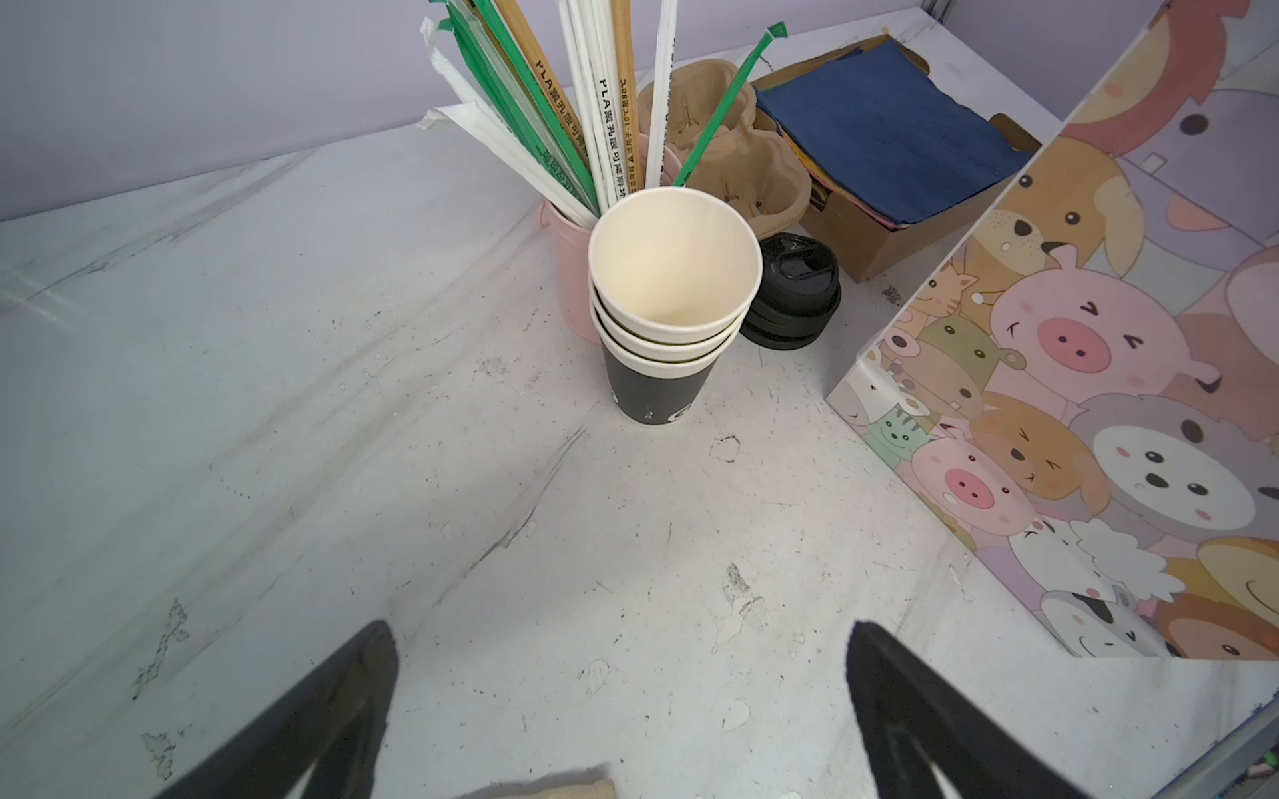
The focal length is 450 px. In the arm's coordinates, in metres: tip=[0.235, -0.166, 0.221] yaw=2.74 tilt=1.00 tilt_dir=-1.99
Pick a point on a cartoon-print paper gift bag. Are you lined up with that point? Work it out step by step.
Cartoon-print paper gift bag: pixel (1063, 395)
Spot straight below the gripper: (620, 665)
Offset right in the image ≈ 0.202 m
Offset up in the image ≈ 0.100 m
Image right, in the arm's axes = (cos(yaw), sin(yaw)) = (cos(2.74), sin(2.74)) = (-0.920, 0.391)
Image up, in the arm's axes = (-sin(yaw), cos(yaw)) = (-0.391, -0.920)
Move = offset right * image right + offset up * image up = 0.202 * (-0.920, 0.391) + 0.100 * (-0.391, -0.920) = (-0.225, -0.013) m
Goal = tip + move = (0.235, -0.166) + (-0.225, -0.013) = (0.010, -0.179) m
Length of the move = sqrt((-0.225)^2 + (-0.013)^2) = 0.225 m
Lined up (within 0.02 m)? 0.225 >= 0.02, so no
